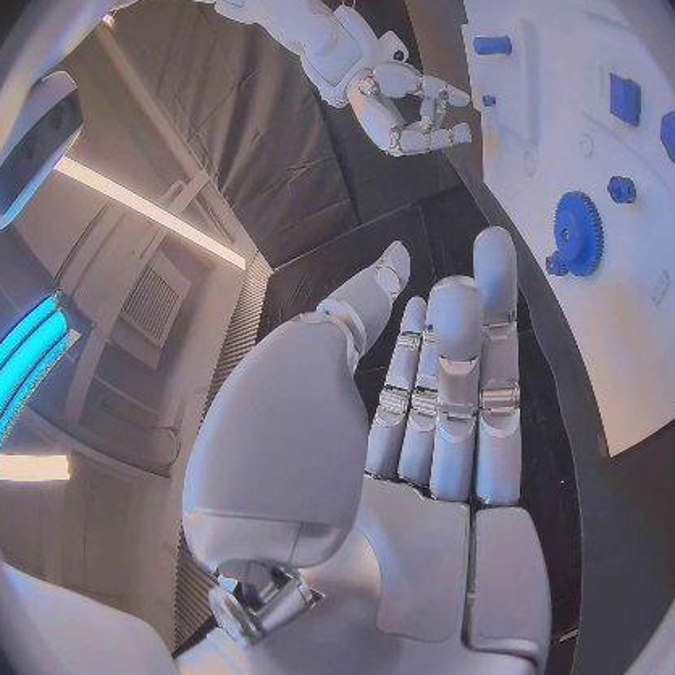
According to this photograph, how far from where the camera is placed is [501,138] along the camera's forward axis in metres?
0.200

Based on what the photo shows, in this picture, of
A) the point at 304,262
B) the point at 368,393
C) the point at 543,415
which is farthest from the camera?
the point at 304,262

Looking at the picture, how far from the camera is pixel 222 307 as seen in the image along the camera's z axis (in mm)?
1795

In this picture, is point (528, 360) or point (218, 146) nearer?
point (528, 360)

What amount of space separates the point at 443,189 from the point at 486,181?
96.8 cm

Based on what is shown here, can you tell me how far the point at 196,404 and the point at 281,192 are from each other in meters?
1.213

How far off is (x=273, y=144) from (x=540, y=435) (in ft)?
4.742

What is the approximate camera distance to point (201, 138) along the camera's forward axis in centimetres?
85.7

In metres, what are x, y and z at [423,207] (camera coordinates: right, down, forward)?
(0.469, -0.587, 1.084)

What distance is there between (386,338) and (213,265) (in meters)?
2.007

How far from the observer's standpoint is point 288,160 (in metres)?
1.014

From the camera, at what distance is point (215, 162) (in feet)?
3.188

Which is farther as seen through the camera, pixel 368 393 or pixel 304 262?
pixel 304 262

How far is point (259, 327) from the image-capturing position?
125.8cm

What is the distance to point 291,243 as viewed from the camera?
53.51 inches

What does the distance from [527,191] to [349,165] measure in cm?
106.1

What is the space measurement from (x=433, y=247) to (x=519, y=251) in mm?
706

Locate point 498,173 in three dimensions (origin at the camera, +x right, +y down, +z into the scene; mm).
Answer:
(242, -209, 247)

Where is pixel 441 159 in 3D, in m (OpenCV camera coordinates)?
(0.542, -0.783, 0.957)

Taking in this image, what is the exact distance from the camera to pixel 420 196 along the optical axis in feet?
3.681

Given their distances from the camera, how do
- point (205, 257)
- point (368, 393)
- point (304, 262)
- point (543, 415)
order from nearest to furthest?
point (543, 415) → point (368, 393) → point (304, 262) → point (205, 257)

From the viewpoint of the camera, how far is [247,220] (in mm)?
1240
